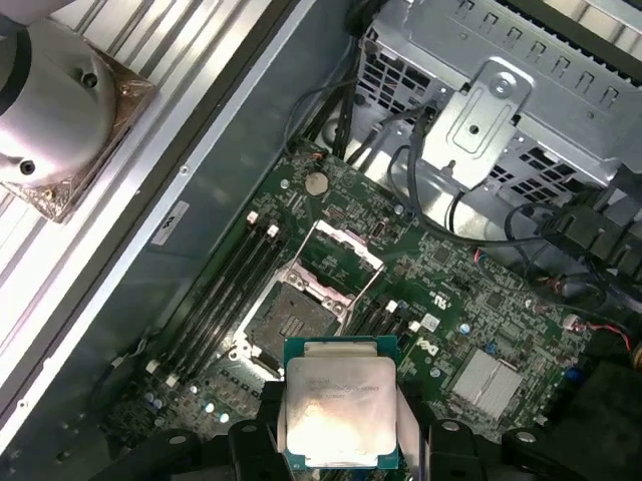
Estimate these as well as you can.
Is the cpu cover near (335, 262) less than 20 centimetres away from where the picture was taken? no
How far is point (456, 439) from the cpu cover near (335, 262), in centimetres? 24 centimetres
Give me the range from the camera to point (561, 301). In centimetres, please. 33 centimetres
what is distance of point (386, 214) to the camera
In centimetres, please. 34 centimetres
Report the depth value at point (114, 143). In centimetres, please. 37 centimetres
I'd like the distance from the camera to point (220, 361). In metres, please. 0.33 metres
